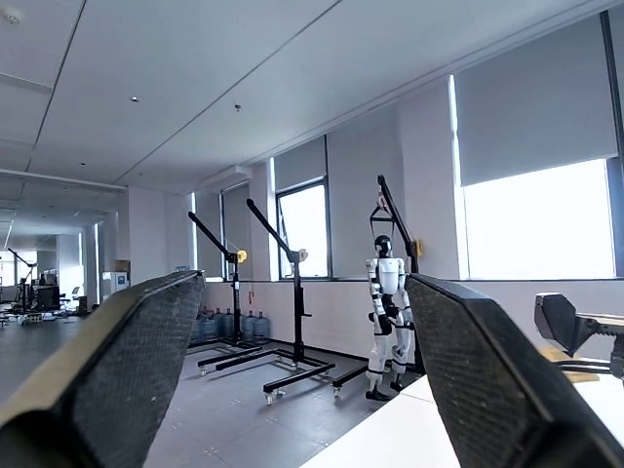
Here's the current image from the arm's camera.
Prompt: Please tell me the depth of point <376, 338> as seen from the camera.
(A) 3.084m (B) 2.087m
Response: B

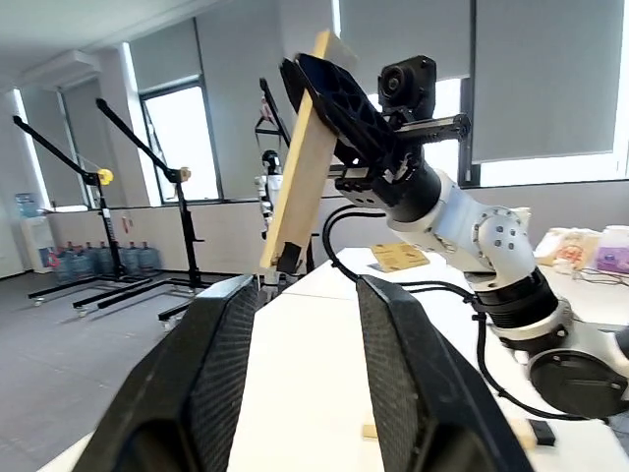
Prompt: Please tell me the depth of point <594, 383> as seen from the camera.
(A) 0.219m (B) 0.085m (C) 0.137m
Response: A

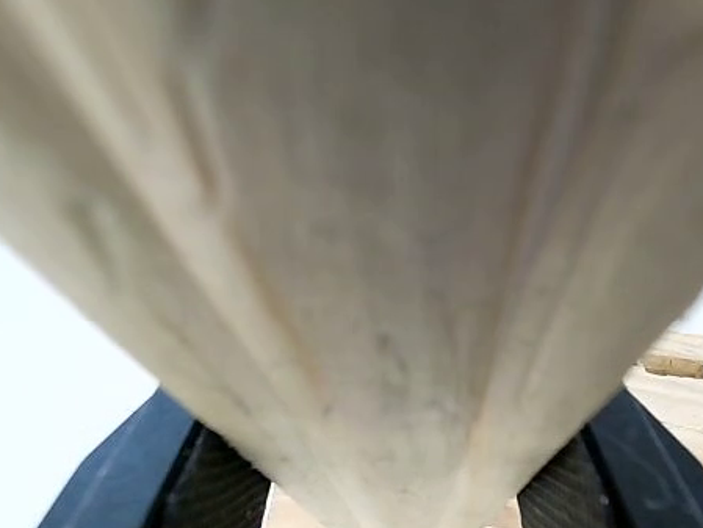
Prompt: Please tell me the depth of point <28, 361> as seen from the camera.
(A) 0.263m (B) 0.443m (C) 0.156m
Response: A

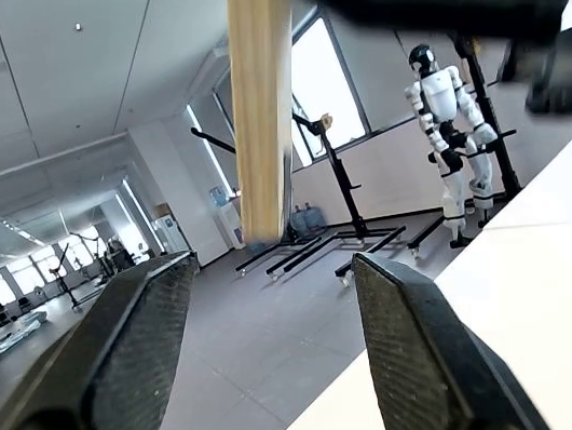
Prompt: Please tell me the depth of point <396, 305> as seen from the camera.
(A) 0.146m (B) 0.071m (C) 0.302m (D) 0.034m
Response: B

